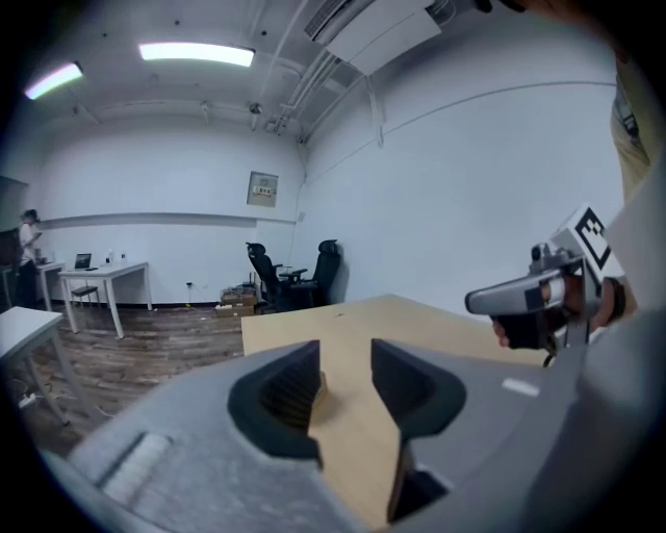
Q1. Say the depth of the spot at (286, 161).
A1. Roughly 2.256 m.

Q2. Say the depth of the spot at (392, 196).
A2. Roughly 1.102 m.

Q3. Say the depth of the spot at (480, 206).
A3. Roughly 0.630 m.

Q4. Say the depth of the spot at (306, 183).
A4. Roughly 2.394 m.

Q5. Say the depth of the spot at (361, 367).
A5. Roughly 0.379 m.

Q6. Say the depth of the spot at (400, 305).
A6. Roughly 0.880 m.

